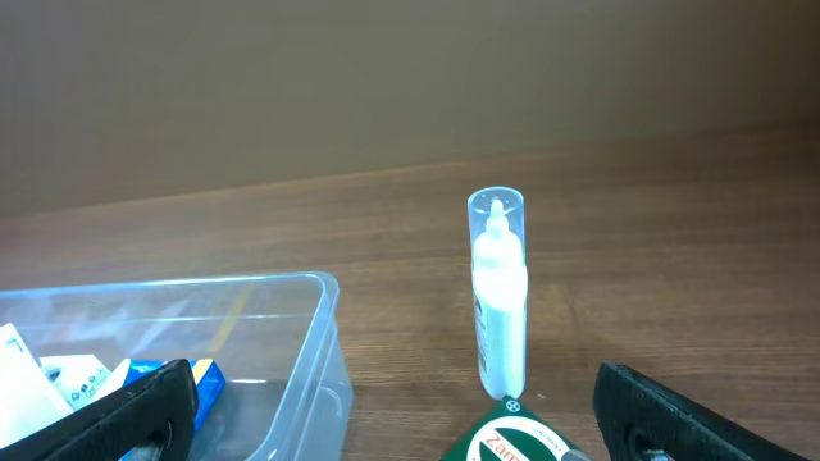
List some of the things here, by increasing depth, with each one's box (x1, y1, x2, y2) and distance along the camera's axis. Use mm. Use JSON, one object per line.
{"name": "clear plastic bin", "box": [0, 273, 352, 461], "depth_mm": 179}
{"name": "white bottle", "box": [468, 187, 528, 400], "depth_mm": 210}

